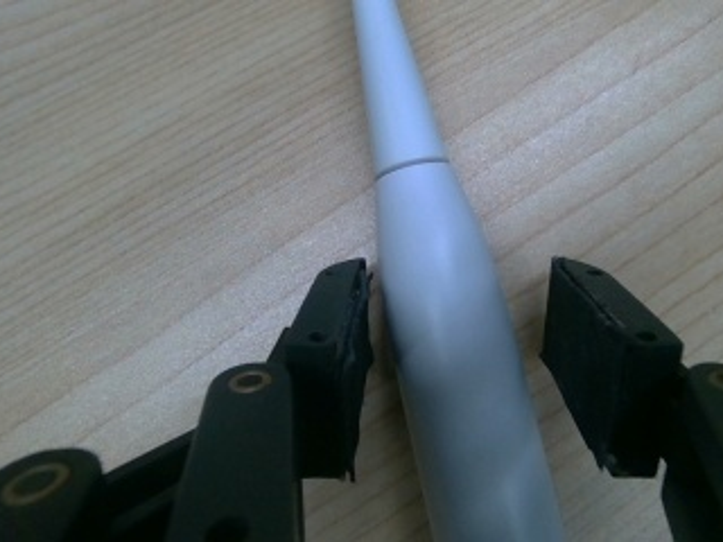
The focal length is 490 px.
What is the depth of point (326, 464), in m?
0.073
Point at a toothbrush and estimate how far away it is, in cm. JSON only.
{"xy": [471, 418], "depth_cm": 7.7}
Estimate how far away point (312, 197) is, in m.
0.114
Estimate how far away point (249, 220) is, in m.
0.114
